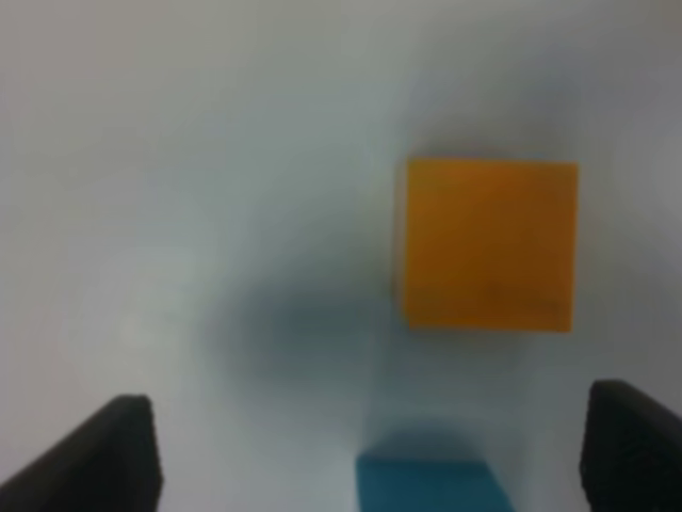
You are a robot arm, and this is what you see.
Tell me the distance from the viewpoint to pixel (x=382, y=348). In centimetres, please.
That's 19.5 cm.

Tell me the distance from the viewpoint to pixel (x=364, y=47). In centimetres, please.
That's 19.1 cm.

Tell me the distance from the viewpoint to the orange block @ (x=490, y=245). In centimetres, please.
That's 15.3 cm.

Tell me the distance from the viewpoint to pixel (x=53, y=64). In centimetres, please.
That's 18.9 cm.

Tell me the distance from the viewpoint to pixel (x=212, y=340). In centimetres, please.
That's 19.4 cm.

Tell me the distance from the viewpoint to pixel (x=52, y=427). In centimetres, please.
That's 19.5 cm.

